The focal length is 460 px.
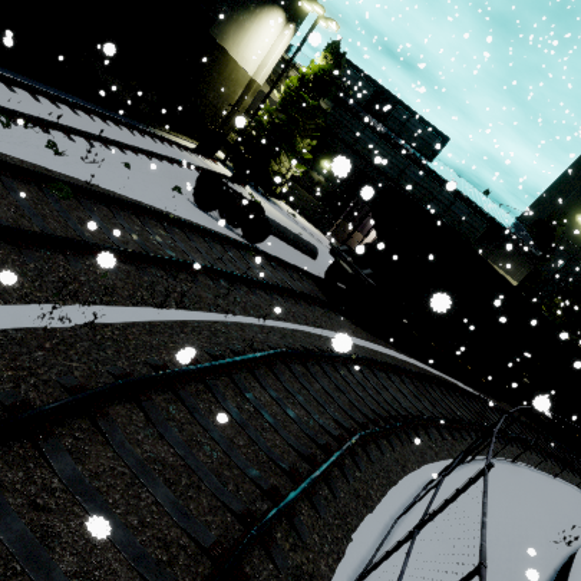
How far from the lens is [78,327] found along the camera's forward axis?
5.76 m

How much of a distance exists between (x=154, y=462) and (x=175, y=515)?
2.06 feet

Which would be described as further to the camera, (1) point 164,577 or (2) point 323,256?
(2) point 323,256

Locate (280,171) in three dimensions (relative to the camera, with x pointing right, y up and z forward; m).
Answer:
(-0.73, 7.62, 30.29)

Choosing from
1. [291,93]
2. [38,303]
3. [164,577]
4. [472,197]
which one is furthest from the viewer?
[472,197]

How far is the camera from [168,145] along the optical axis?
20.8m

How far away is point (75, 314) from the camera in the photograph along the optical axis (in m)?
5.97

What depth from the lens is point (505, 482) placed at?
1259 cm

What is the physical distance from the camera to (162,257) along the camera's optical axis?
8611mm

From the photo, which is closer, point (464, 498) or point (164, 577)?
point (164, 577)

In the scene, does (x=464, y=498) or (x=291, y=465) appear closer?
(x=291, y=465)

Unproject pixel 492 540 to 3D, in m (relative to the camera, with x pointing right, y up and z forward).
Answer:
(3.94, -4.90, 8.86)

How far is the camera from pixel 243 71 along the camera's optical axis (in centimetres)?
2794

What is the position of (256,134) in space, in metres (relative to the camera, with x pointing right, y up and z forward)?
(-2.19, 9.51, 28.78)

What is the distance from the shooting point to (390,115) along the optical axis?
3431 cm

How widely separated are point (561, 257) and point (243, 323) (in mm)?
57564

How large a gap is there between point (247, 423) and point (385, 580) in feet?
8.60

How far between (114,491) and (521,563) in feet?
29.9

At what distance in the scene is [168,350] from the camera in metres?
6.51

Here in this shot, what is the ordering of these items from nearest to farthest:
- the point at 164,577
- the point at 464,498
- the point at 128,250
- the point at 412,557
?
the point at 164,577 < the point at 412,557 < the point at 128,250 < the point at 464,498

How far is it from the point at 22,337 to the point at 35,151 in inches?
260

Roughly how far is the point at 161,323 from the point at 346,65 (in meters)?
32.5

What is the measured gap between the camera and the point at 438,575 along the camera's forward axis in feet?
21.4
